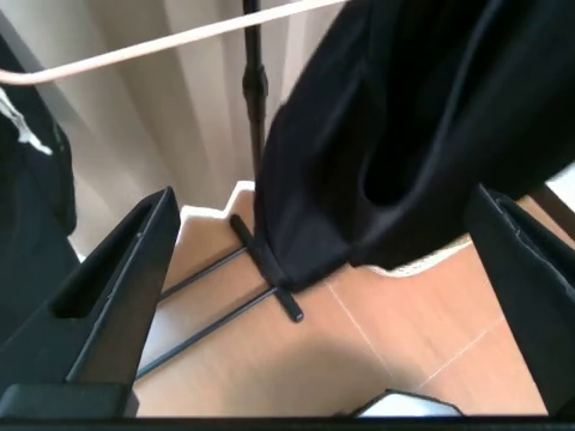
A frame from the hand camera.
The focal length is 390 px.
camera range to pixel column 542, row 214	54 in
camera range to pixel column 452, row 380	43 in
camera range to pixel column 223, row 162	43 in
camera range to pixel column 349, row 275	49 in
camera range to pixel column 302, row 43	32 in
